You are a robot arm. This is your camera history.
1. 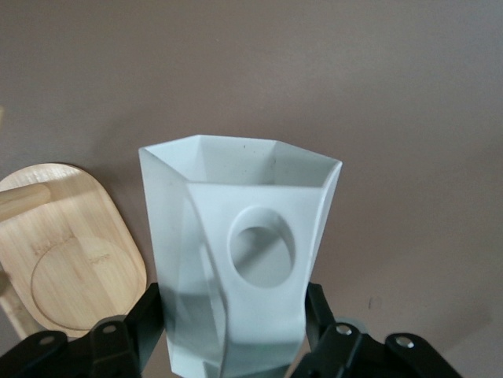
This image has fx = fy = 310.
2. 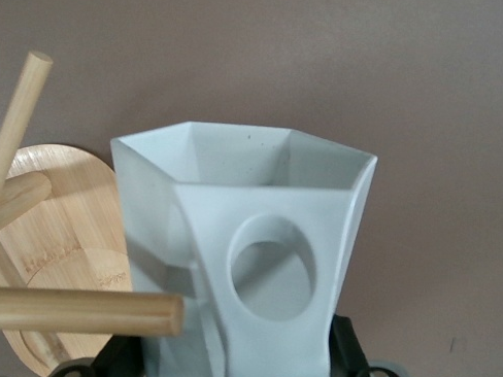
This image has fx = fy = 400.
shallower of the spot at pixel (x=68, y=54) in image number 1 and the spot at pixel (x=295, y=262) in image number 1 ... the spot at pixel (x=295, y=262) in image number 1
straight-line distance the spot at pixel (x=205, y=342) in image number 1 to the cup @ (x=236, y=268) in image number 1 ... 50mm
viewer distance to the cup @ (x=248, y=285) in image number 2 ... 130mm
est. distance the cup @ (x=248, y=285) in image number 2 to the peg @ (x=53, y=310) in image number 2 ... 60mm
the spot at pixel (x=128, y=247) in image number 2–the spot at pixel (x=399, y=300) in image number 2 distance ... 397mm
